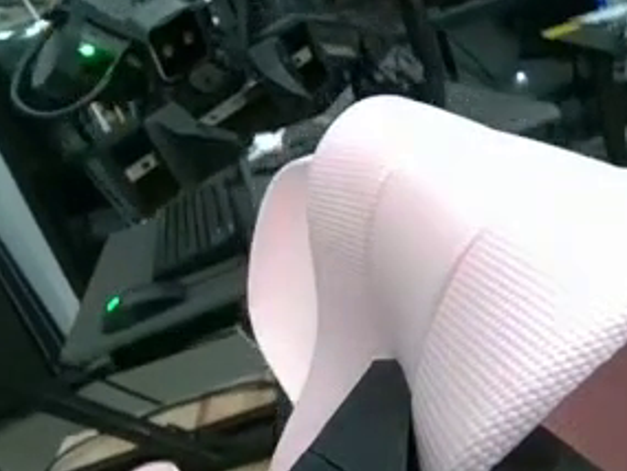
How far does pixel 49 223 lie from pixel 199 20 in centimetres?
339.2

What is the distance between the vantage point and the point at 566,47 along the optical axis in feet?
8.879

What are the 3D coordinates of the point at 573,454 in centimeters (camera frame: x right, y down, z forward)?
(2.7, 2.3, 7.2)

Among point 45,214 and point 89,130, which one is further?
point 45,214

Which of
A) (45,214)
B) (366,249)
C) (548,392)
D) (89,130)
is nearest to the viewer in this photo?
(548,392)

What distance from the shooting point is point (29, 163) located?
3.647 meters

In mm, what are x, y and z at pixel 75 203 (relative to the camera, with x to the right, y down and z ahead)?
(-1216, -160, 3760)

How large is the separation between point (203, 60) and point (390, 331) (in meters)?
0.459

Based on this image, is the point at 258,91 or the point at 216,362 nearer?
the point at 258,91

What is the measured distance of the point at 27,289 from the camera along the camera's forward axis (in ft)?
11.634

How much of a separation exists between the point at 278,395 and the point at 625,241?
0.729 m

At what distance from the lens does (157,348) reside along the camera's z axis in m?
1.020

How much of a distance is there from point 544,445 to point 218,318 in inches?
37.93

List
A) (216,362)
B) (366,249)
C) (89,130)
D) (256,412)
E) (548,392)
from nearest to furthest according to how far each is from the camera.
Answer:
(548,392), (366,249), (89,130), (256,412), (216,362)

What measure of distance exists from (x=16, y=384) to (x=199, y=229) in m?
0.576

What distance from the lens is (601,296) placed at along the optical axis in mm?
76

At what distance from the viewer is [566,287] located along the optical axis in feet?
0.264

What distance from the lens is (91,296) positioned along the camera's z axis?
1.205m

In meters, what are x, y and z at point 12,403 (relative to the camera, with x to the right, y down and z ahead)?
(-0.291, 0.164, 0.700)

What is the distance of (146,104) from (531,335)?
0.461m

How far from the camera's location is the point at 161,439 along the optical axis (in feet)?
2.344

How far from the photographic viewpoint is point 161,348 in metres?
1.022

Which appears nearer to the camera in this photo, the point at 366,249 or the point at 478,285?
the point at 478,285
